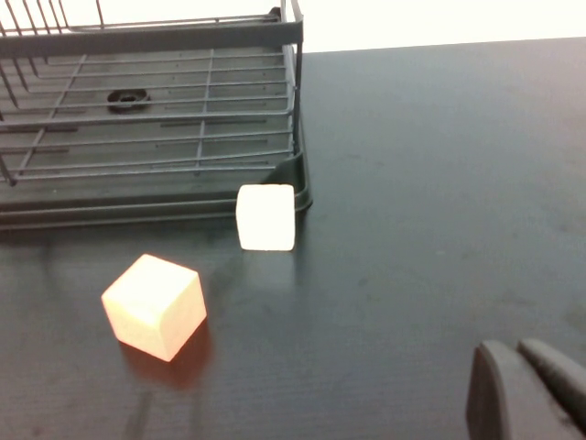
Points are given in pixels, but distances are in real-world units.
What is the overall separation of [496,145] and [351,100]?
0.147m

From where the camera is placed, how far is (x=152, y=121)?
0.479 metres

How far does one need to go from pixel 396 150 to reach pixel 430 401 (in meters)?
0.247

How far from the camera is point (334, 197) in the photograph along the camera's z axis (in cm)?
43.5

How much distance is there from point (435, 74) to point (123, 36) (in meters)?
0.378

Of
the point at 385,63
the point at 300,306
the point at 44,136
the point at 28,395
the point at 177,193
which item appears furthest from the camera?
the point at 385,63

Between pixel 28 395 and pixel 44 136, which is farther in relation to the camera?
pixel 44 136

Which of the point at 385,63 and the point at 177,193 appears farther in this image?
the point at 385,63

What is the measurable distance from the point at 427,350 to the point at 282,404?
9.1 centimetres

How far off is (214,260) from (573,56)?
50.1 centimetres

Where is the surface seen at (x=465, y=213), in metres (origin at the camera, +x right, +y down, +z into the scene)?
(0.131, -0.014, 0.419)

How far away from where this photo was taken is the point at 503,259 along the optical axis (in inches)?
15.01

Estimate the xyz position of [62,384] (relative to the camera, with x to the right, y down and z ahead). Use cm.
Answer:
(-12.5, 8.3, 30.5)

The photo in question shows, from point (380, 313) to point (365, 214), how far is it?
9.7 cm

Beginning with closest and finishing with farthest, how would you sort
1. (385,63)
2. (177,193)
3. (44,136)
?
1. (177,193)
2. (44,136)
3. (385,63)

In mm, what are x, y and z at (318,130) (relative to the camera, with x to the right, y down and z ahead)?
(25, -93, 511)

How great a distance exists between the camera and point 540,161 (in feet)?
1.547

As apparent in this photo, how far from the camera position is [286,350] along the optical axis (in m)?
0.323

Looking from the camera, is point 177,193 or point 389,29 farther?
point 389,29

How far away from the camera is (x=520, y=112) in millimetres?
535

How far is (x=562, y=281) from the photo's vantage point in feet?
1.199

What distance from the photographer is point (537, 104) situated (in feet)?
1.793

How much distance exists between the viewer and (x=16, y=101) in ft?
1.759
